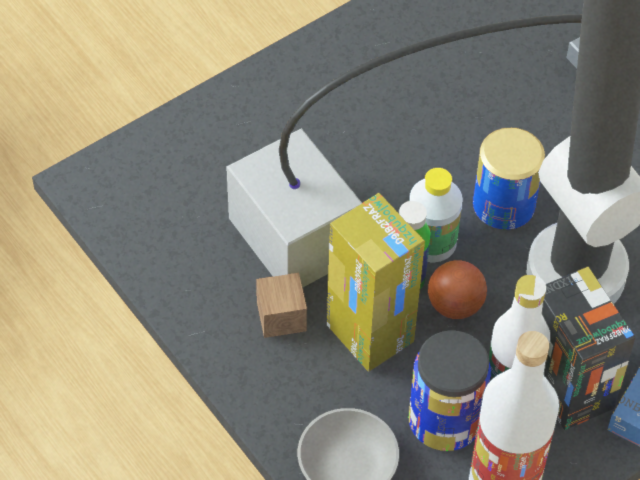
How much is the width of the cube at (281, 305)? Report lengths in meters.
0.05
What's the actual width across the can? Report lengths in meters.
0.07
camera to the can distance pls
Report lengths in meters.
2.12
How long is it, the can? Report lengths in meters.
0.12
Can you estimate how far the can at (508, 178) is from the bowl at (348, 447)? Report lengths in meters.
0.36
